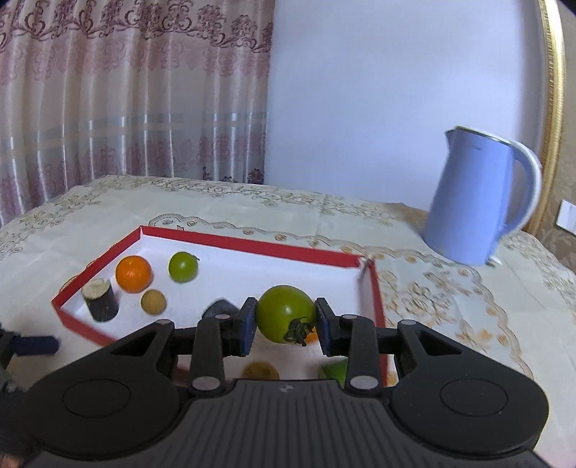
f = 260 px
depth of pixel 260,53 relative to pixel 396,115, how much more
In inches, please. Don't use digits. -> seven inches
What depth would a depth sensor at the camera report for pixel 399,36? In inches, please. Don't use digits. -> twenty-nine inches
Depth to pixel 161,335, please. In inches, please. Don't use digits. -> three inches
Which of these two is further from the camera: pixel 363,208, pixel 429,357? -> pixel 363,208
